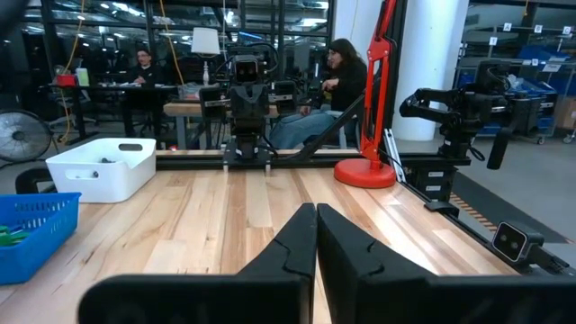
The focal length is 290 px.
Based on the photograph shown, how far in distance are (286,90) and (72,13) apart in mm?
4835

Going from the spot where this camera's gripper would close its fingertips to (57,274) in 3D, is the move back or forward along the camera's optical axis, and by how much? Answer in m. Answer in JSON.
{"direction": "forward", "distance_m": 0.249}

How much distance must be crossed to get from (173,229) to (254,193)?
187 mm

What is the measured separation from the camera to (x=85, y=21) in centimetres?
395.2

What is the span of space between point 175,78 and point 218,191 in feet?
12.739

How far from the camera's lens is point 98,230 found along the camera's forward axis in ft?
1.494

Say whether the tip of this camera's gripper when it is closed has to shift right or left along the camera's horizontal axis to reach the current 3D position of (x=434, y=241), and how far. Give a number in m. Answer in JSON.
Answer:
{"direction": "right", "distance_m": 0.218}

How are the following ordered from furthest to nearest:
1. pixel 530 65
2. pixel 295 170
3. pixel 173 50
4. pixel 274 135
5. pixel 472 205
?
1. pixel 530 65
2. pixel 173 50
3. pixel 472 205
4. pixel 274 135
5. pixel 295 170

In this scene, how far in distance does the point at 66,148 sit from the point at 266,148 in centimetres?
392.7

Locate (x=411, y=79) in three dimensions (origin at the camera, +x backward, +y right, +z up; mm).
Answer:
(-4226, 1774, 1240)

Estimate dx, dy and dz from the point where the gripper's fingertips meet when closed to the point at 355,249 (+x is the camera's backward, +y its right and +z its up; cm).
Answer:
(4.0, 0.6, -0.1)

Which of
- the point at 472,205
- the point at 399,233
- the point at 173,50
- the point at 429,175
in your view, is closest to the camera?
the point at 399,233

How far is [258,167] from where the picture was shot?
75.9cm

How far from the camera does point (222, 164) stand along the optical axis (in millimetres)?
743

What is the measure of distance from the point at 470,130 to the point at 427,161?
0.142 meters

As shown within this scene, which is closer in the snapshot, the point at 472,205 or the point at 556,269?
the point at 556,269

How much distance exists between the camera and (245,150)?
746mm

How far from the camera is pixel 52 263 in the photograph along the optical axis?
0.376 metres

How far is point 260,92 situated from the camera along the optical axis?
546 millimetres

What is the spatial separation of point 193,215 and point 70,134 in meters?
4.577

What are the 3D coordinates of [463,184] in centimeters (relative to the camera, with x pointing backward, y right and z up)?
(-299.8, 179.2, -20.9)

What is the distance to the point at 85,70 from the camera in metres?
3.575

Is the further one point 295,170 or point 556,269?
point 295,170

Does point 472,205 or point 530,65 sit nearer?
point 472,205

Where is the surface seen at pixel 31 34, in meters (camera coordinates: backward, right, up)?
(-3.949, -3.538, 1.779)

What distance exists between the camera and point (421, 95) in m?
0.909

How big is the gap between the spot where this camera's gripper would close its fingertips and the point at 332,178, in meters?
0.606
